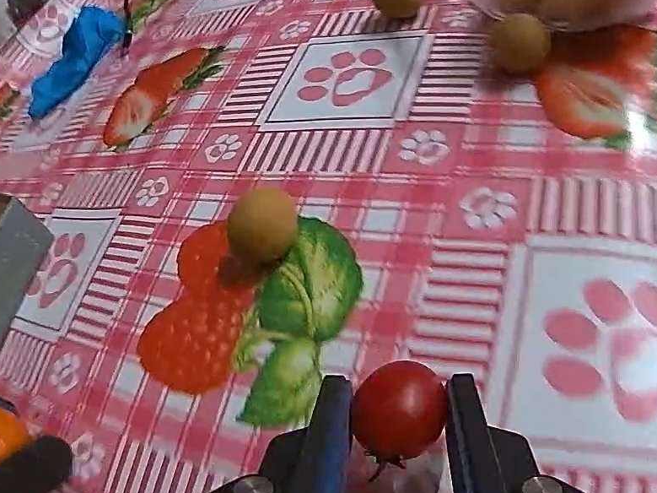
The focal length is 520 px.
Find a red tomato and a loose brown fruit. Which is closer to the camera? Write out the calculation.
Red tomato: pixel (398, 410), depth ≈ 11.0 cm
Loose brown fruit: pixel (265, 226), depth ≈ 17.3 cm
Comparison: 11.0 < 17.3
Answer: red tomato
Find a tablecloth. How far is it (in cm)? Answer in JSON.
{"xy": [630, 153], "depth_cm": 17.5}
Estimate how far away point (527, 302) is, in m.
0.155
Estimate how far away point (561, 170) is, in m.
0.179
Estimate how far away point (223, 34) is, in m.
0.299
